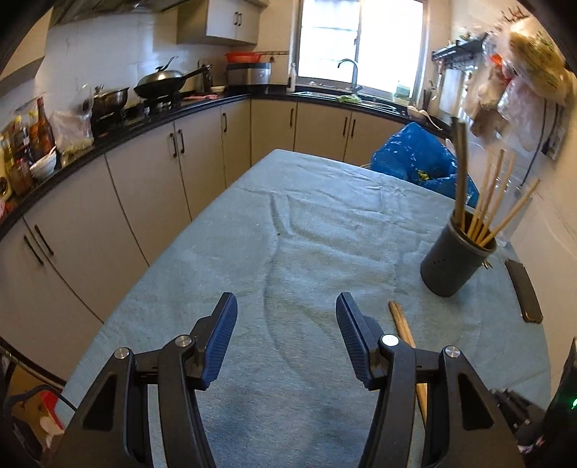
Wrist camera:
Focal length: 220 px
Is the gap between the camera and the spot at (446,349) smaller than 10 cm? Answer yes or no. yes
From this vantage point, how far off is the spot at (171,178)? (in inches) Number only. 37.9
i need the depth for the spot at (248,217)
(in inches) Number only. 13.5
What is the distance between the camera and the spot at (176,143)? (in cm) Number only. 90.6
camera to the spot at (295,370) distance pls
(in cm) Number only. 18.2
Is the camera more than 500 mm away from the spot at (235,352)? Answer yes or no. no
